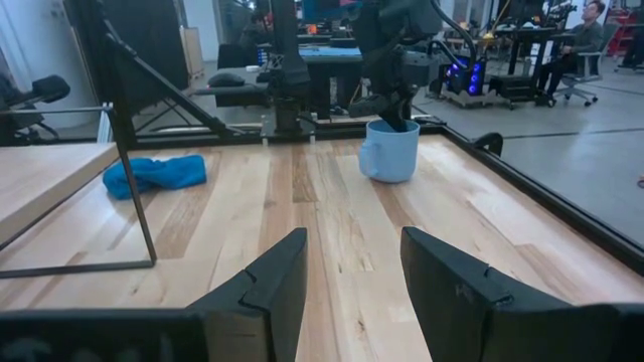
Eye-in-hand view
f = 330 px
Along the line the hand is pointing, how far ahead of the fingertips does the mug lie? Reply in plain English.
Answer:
The approach-axis offset between the TCP and the mug is 41.5 centimeters.
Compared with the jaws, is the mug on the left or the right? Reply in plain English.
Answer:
Compared with the jaws, the mug is off to the right.
